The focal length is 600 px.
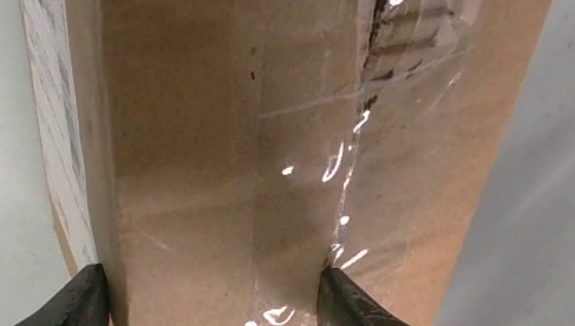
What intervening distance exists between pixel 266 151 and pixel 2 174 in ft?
0.449

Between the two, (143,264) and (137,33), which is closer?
(137,33)

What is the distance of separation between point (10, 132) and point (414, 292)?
150mm

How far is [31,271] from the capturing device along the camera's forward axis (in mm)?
240

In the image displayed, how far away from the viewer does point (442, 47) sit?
132 millimetres

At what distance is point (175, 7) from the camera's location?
0.331ft

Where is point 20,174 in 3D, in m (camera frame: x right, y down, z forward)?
(-0.102, 0.004, 0.218)

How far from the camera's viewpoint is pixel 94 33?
99 millimetres

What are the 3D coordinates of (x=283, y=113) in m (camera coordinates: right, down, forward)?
(-0.001, -0.010, 0.120)

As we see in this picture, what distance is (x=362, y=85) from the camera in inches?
4.94

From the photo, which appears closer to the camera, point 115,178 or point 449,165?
point 115,178

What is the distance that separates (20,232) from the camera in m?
0.229

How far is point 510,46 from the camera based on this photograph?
0.466 feet

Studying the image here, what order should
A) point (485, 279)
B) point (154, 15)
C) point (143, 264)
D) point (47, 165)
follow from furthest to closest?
1. point (485, 279)
2. point (47, 165)
3. point (143, 264)
4. point (154, 15)

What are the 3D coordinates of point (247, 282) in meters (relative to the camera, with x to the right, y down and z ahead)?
(-0.010, 0.028, 0.136)

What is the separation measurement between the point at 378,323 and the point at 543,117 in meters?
0.390

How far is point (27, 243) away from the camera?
9.17 inches

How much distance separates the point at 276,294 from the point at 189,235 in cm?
3.1

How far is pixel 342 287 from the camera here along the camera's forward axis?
127mm

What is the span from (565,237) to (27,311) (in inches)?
20.29

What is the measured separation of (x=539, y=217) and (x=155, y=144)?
0.489 metres

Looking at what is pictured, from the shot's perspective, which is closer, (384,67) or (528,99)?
(384,67)

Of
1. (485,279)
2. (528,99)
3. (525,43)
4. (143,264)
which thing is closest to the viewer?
(143,264)
